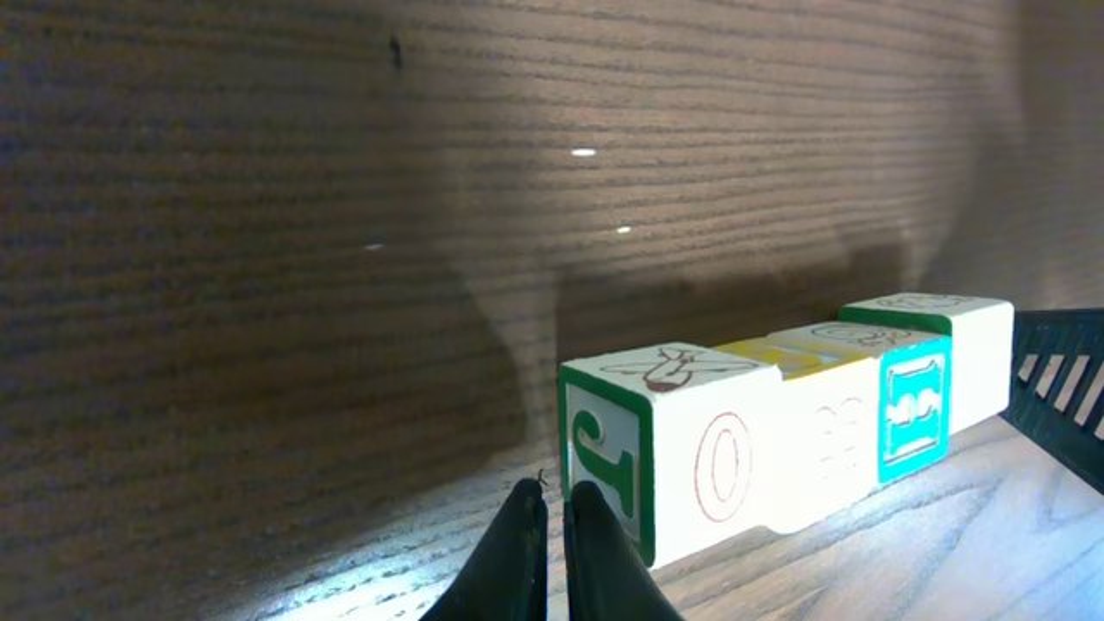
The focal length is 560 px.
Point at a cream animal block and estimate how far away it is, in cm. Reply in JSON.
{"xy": [668, 430], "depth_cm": 8.7}
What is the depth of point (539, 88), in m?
0.104
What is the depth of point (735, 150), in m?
0.131
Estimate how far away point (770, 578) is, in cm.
15.3
